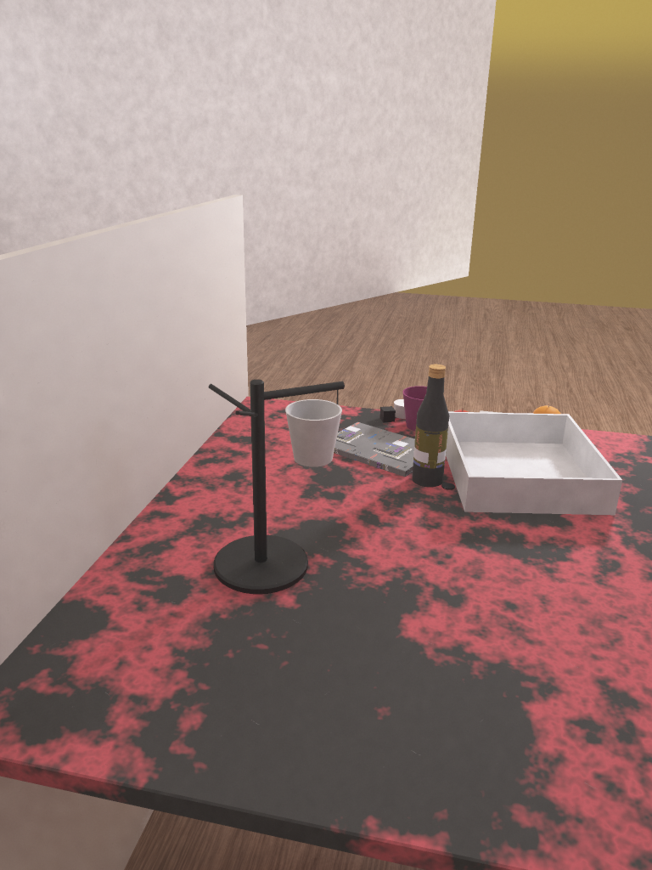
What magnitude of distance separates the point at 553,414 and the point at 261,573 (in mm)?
782

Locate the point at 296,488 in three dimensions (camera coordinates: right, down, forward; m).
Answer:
(-0.055, 0.100, 1.318)

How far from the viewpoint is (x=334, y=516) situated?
48.17 inches

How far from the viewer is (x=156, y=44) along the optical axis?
12.534ft

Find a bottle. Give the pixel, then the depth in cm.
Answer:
(431, 432), 128.5 cm

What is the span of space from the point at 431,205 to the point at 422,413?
5.075m

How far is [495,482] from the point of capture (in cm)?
122.3

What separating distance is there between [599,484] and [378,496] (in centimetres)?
39.1

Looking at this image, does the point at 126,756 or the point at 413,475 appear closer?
the point at 126,756

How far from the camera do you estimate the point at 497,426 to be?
1.503 meters

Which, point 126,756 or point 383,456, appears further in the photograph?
point 383,456

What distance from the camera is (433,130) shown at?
5659 mm

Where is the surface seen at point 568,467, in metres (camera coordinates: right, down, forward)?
(0.491, 0.066, 1.412)

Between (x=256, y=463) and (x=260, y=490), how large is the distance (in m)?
0.044

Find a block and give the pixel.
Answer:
(387, 414)

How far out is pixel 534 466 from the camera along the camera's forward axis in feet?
4.647

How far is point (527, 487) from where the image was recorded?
4.023 ft

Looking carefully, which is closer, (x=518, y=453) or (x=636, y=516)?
(x=636, y=516)

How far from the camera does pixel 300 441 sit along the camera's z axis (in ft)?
3.255
